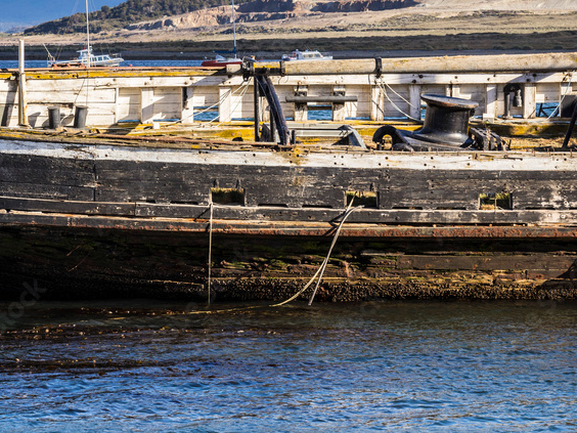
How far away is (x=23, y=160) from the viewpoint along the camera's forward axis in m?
10.9

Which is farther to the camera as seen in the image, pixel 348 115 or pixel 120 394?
pixel 348 115

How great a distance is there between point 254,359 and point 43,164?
3.41 metres

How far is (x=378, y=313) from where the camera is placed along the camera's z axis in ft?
39.1

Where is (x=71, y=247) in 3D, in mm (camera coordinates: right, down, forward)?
(-2652, 375, 11180)

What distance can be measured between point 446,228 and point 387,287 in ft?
3.87

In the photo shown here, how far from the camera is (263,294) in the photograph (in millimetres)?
11971

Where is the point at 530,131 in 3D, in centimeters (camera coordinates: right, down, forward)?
(392, -138, 1512)

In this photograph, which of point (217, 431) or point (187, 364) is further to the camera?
point (187, 364)

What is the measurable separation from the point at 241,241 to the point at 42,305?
288cm

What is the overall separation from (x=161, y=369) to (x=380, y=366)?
241 centimetres

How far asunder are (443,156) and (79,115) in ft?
21.7

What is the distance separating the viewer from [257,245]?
1136 centimetres

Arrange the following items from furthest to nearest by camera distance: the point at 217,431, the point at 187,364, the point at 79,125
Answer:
the point at 79,125
the point at 187,364
the point at 217,431

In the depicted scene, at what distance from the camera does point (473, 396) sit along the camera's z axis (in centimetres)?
959

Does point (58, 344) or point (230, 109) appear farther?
point (230, 109)

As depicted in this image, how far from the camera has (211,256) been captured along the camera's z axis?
1141 cm

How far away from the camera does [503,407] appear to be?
9311 millimetres

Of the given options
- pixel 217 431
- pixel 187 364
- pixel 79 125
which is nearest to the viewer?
pixel 217 431

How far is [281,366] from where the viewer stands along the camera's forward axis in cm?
1023

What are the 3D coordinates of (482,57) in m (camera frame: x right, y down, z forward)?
(2.83, -2.32, 13.51)

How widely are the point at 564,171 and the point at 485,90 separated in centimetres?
541

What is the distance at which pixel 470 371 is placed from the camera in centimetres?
1028
